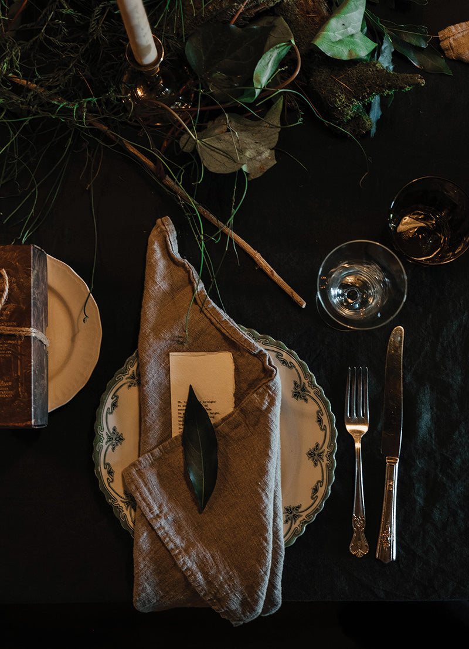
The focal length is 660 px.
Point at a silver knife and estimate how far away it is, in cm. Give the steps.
Position in the image: (391, 441)
Edge pixels: (386, 562), (397, 326)
Size in pixels = √((397 − 386)² + (562 − 326)²) = 236 px
True size ≈ 24.2 cm
Distance from the camera = focal length × true size ÷ size in pixels = 660 × 24.2 ÷ 236 = 67.7 cm
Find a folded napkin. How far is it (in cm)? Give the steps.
Position in the image: (247, 458)
Edge pixels: (166, 218), (224, 617)
Size in pixels = √((224 − 166)² + (617 − 218)²) = 403 px
True size ≈ 39.6 cm
Distance from the camera = focal length × true size ÷ size in pixels = 660 × 39.6 ÷ 403 = 64.9 cm
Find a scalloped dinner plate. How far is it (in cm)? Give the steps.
Position in the image: (294, 433)
Edge pixels: (95, 434), (335, 443)
Size in pixels = √((335 − 95)² + (443 − 434)²) = 240 px
True size ≈ 24.3 cm
Distance from the camera = focal length × true size ÷ size in pixels = 660 × 24.3 ÷ 240 = 66.8 cm
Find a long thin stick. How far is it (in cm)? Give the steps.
Position in the image: (185, 197)
Edge pixels: (11, 74), (305, 303)
Size in pixels = √((305 − 11)² + (303 − 74)²) = 373 px
True size ≈ 38.9 cm
Distance from the camera = focal length × true size ÷ size in pixels = 660 × 38.9 ÷ 373 = 68.8 cm
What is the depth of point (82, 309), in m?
0.668
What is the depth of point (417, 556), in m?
0.671
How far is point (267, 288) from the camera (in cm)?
68.9
